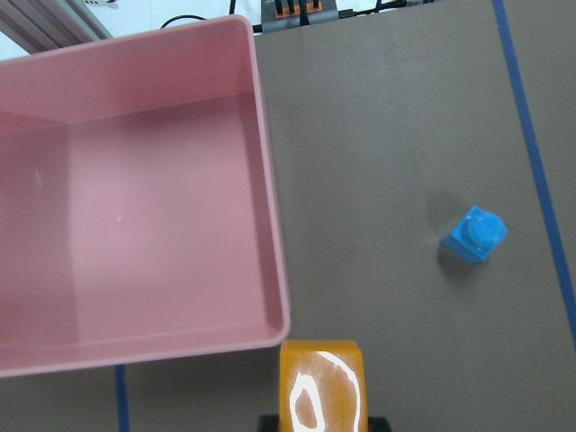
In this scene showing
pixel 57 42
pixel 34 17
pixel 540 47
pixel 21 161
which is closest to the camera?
pixel 34 17

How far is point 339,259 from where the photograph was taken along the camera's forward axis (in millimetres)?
373

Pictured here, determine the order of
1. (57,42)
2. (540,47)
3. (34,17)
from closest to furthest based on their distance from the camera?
(34,17) → (57,42) → (540,47)

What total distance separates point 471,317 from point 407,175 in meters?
0.134

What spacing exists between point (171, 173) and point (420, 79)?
0.256 meters

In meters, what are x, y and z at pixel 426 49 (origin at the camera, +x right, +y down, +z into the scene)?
(0.132, -0.159, 0.401)

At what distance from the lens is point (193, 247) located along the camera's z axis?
1.272 feet

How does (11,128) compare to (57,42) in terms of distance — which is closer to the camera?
(57,42)

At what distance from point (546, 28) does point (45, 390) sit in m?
0.577

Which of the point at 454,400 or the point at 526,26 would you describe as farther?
the point at 526,26

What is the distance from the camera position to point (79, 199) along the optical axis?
1.350 feet

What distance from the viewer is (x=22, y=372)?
0.291 metres

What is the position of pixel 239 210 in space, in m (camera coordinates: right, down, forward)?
(-0.046, -0.004, 0.390)

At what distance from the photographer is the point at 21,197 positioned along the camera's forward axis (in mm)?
419

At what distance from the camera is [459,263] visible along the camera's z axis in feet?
1.186

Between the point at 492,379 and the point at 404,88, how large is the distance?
10.54 inches

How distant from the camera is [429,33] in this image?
15.91 inches

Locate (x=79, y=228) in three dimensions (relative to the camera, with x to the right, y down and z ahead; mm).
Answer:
(-204, 13, 405)

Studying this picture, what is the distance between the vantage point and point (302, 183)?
15.33 inches

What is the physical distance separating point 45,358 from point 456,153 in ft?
1.290

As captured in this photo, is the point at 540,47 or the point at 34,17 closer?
the point at 34,17

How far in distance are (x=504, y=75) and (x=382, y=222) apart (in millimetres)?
181

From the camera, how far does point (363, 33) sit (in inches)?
16.23
